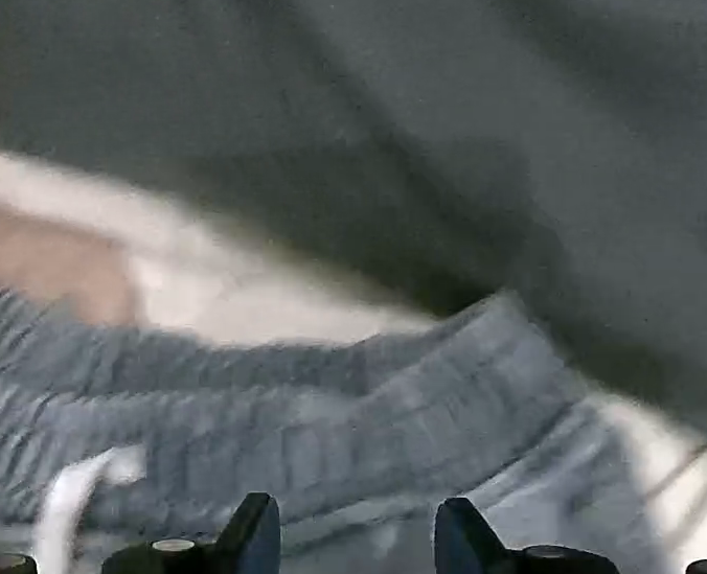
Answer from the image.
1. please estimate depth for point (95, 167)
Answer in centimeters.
25.9 cm
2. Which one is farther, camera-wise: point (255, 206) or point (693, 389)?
point (255, 206)
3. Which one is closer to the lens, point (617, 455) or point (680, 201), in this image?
point (680, 201)
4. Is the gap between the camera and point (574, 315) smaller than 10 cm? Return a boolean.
false
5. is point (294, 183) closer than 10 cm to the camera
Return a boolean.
false
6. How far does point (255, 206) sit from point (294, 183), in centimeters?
1.9 cm
